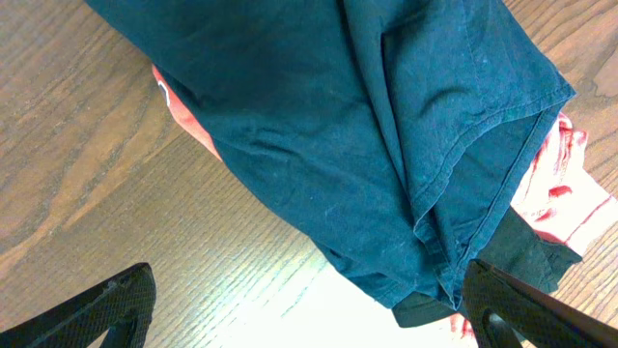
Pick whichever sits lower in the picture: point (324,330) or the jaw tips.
point (324,330)
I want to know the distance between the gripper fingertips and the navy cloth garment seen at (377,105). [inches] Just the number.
6.0
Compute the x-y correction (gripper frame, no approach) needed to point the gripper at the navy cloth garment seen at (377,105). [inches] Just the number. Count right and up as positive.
(1.9, 0.9)
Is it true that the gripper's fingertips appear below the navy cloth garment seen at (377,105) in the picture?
yes
